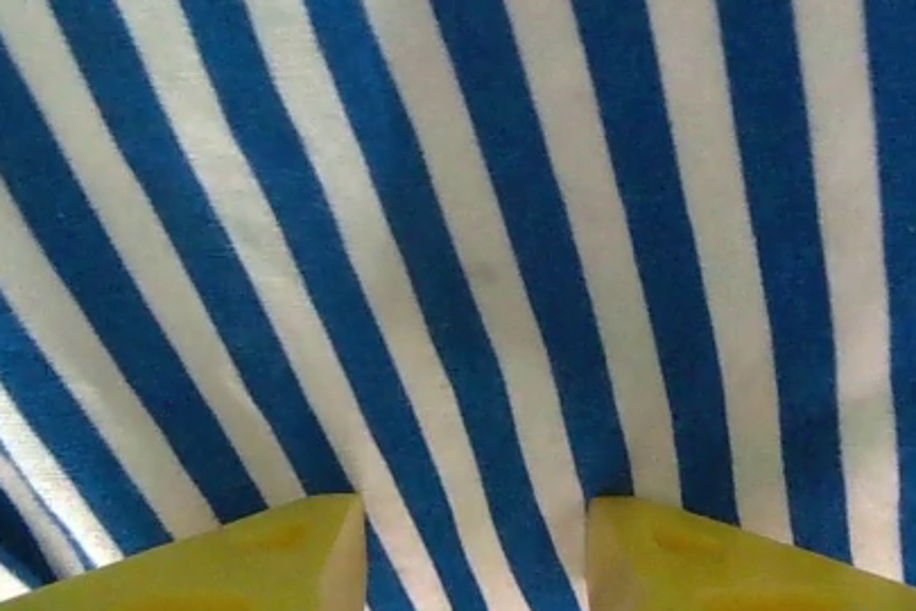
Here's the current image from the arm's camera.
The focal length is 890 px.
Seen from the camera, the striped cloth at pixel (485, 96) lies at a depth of 2.7 inches.
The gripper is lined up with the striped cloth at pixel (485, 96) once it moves 0.0 inches right and 2.0 inches up.
